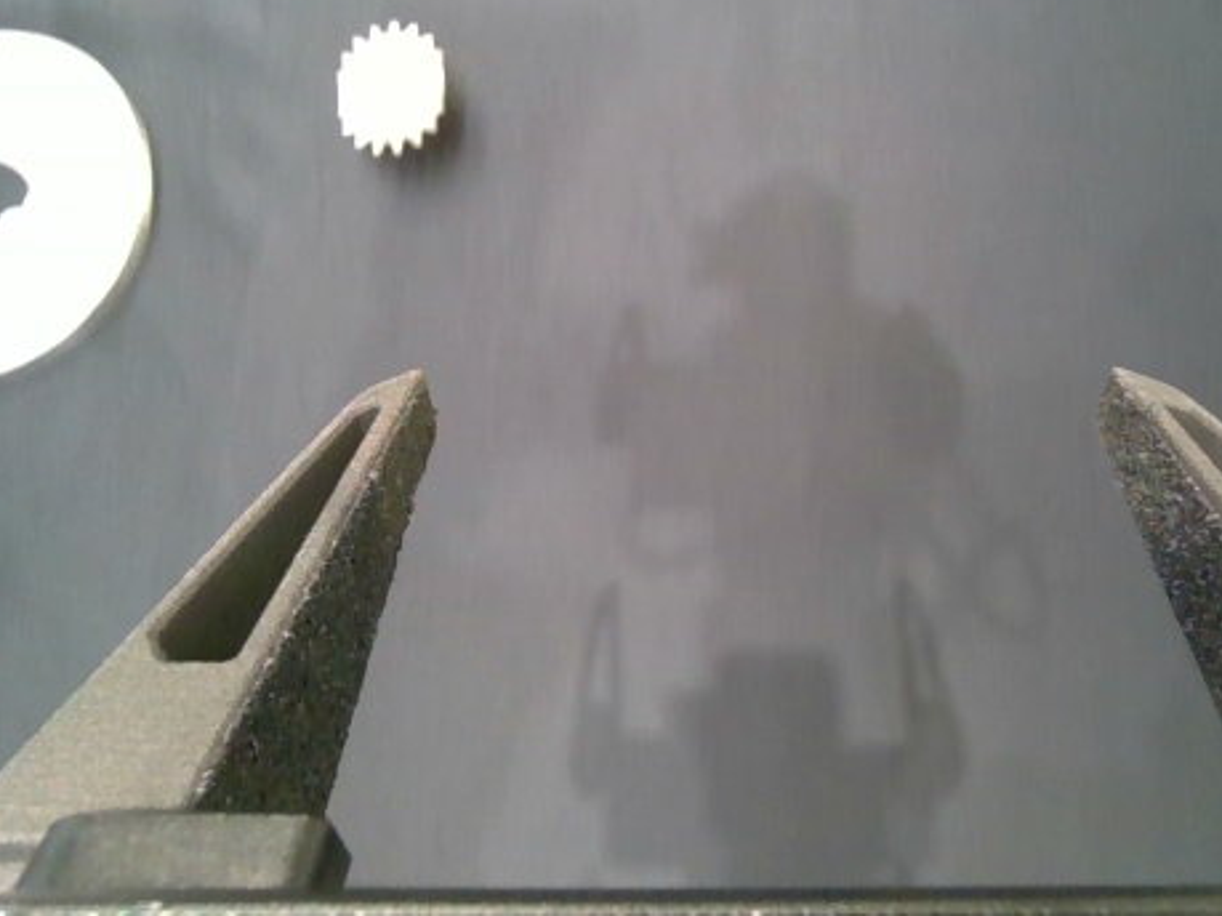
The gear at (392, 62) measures 1.6 inches across.
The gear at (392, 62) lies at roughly 12.8 inches from the camera.
